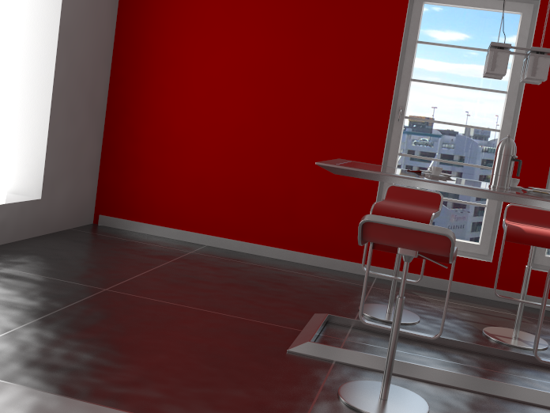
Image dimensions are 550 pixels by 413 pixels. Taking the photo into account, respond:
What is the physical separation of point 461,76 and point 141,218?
3016mm

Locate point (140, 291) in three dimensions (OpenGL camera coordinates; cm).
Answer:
(-84, -53, -440)

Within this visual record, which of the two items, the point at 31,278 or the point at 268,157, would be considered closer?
the point at 31,278

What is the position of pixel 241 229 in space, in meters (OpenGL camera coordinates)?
(-0.29, -0.20, -6.09)

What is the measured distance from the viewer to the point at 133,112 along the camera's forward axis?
623 centimetres

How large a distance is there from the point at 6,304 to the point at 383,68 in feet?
11.2

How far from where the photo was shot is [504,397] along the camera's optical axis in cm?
342

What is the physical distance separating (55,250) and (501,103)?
3649 millimetres

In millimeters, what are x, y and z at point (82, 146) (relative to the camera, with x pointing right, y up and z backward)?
(-1635, 507, -5999)

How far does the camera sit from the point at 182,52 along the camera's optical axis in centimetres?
608

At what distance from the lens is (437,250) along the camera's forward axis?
2882 mm

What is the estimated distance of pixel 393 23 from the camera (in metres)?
5.64

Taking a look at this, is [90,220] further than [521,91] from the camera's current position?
Yes

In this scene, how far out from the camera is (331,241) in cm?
592

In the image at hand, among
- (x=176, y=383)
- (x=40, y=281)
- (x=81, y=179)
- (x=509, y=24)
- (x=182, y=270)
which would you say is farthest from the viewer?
(x=81, y=179)

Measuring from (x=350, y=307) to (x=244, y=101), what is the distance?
2146 millimetres

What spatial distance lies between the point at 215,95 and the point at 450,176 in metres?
2.70

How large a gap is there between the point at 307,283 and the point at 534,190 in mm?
2036

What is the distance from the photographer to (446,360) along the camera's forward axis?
12.8 ft

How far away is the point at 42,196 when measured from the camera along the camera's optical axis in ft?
18.1

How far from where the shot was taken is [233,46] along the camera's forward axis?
5966mm

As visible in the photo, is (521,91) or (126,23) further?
(126,23)

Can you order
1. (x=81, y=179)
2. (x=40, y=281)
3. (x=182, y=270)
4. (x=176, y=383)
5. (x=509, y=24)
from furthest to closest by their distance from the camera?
1. (x=81, y=179)
2. (x=509, y=24)
3. (x=182, y=270)
4. (x=40, y=281)
5. (x=176, y=383)
